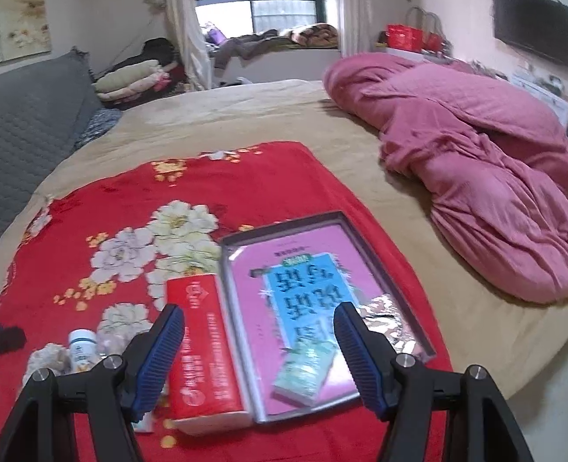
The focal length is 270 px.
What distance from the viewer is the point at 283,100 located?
48.88 inches

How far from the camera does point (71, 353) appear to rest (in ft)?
0.863

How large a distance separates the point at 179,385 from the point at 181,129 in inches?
40.72

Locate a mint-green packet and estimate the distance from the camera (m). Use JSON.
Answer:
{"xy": [303, 373], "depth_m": 0.272}

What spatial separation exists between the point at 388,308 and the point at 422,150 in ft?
1.223

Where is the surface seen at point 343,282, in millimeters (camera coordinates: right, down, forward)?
(93, 78, 402)

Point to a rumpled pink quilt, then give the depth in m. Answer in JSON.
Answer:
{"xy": [483, 167], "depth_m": 0.408}

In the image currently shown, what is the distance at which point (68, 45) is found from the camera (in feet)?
4.151

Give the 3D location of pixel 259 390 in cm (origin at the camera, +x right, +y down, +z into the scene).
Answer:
(-2.6, 19.3, 28.5)

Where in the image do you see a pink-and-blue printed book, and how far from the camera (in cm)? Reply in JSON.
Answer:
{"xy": [299, 285], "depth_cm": 40.4}

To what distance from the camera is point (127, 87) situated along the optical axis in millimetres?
1487

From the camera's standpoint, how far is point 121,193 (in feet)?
2.060

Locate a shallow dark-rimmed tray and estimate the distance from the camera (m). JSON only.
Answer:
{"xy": [342, 251], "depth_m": 0.449}

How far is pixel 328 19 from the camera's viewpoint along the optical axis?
255.2 cm

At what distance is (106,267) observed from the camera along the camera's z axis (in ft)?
1.457

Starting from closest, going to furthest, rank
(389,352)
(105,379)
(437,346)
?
(105,379)
(389,352)
(437,346)

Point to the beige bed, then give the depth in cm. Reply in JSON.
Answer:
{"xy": [264, 114], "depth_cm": 107.6}

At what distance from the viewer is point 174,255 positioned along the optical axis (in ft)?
1.526

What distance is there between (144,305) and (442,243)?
0.544m

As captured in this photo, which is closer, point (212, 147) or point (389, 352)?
point (389, 352)

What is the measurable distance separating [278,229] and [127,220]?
363mm

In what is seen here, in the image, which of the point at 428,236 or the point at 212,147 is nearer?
the point at 428,236
